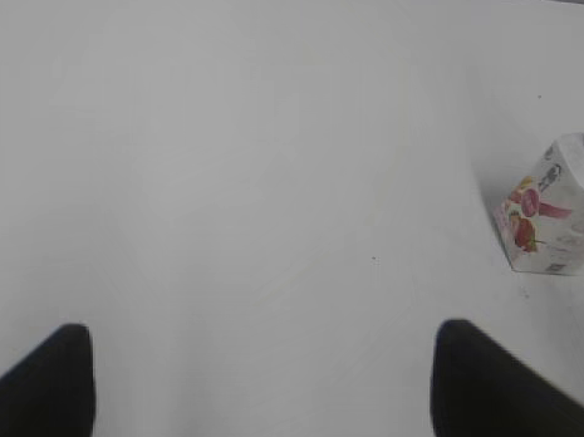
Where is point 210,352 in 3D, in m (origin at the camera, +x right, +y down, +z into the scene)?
(-0.050, 0.082, 0.382)

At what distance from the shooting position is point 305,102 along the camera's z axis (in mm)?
557

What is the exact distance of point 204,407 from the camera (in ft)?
1.185

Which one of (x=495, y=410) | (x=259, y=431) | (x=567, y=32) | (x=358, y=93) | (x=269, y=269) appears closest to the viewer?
(x=495, y=410)

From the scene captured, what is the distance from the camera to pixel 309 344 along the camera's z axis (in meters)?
0.398

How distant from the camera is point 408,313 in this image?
42.8 cm

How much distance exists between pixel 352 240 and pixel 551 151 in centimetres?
15.0

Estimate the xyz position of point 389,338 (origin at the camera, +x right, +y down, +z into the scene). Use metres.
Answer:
(0.063, 0.077, 0.412)

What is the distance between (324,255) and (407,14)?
363 mm

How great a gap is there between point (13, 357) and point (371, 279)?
0.774 feet

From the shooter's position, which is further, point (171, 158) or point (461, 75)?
point (461, 75)

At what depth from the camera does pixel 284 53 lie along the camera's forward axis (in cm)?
60.3

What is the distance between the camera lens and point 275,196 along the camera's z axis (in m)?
0.475

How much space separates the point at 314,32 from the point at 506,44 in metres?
0.208

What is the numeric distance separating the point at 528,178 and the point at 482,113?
141 millimetres

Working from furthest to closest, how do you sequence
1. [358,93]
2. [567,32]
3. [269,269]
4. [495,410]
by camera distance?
1. [567,32]
2. [358,93]
3. [269,269]
4. [495,410]

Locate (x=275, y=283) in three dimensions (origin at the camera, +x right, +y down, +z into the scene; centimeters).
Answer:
(-1.1, 4.4, 42.3)

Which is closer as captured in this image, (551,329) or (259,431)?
(259,431)

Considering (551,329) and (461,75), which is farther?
(461,75)

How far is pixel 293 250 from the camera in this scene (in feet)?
1.457

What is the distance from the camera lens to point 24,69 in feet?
1.703

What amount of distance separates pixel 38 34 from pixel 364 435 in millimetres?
445

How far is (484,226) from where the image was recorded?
0.494m
